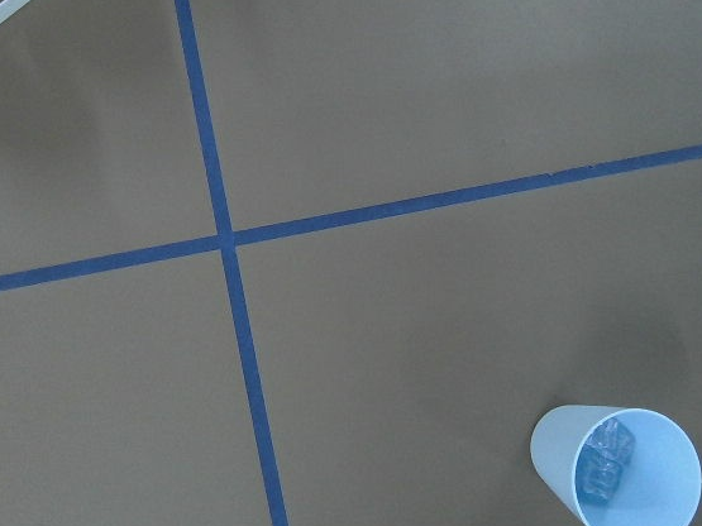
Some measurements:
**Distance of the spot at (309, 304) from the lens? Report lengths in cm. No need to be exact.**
40 centimetres

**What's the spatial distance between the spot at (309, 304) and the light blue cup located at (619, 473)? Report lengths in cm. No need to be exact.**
23 centimetres

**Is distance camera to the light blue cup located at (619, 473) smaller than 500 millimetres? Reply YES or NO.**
YES

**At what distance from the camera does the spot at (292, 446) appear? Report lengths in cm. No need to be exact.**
39 centimetres

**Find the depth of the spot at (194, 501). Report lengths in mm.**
382 millimetres

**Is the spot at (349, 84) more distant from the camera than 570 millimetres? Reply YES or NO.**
NO

